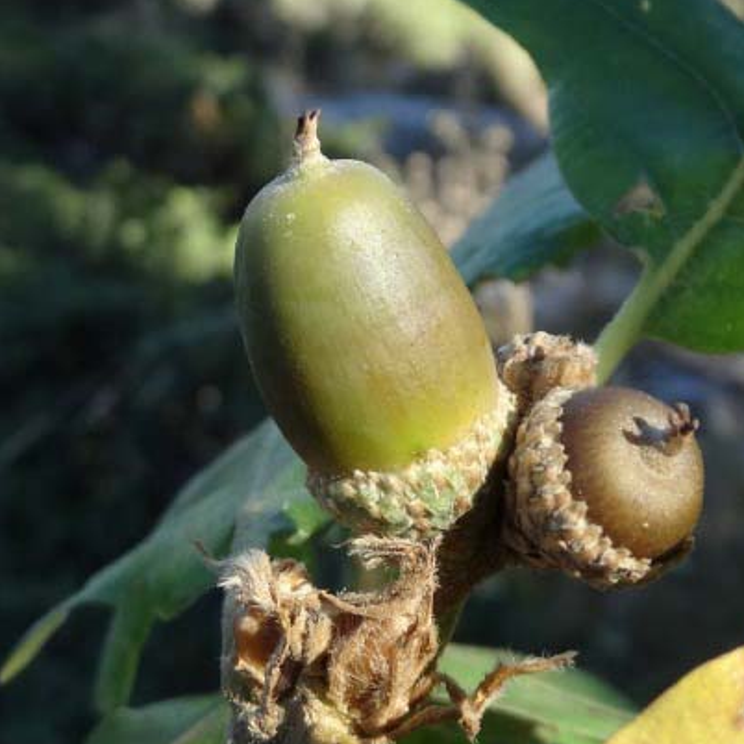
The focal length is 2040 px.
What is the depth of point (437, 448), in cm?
11.1
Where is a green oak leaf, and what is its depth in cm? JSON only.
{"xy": [176, 561], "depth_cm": 14.6}
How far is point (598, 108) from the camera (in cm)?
14.0
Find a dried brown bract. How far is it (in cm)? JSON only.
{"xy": [332, 637], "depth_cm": 10.8}
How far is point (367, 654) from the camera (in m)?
0.107
